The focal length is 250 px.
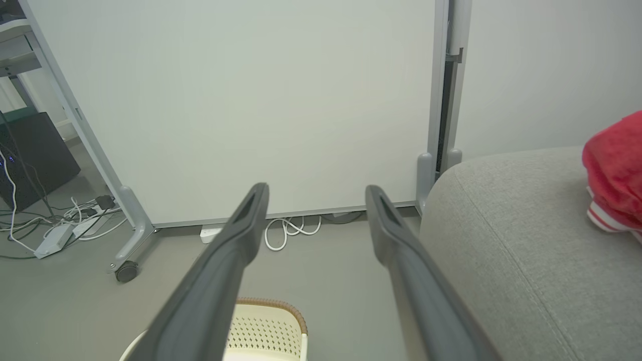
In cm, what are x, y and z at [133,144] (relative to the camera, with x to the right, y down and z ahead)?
(-54.8, -10.4, 71.5)

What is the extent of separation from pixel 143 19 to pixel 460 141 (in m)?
0.857

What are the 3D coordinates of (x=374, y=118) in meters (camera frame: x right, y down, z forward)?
(0.148, -0.161, 0.645)

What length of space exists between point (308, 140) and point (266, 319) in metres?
0.441

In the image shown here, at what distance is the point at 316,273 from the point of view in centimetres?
68.3

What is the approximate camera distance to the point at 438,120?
2.106 ft

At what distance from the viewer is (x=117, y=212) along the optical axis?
3.714ft

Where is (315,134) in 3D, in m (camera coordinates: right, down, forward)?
(-0.008, -0.124, 0.673)

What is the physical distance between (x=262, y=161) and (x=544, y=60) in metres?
0.762

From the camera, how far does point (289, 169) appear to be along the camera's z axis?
0.732 metres

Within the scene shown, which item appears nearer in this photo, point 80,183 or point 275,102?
point 275,102

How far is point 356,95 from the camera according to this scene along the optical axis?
0.618 metres

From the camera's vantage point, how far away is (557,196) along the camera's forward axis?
28.1cm

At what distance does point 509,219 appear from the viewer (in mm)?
284

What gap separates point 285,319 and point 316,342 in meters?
0.132

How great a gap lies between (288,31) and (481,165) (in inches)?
19.25

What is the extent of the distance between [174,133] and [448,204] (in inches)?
27.88

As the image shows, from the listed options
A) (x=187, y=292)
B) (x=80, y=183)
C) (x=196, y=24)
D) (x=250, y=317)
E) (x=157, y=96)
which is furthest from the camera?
(x=80, y=183)

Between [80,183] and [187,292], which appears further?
[80,183]

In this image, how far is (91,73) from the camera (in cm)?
61.9

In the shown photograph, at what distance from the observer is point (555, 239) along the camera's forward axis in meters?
0.238

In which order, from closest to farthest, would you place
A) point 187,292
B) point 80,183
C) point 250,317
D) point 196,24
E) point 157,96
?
point 187,292, point 250,317, point 196,24, point 157,96, point 80,183

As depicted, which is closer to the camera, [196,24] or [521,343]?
[521,343]
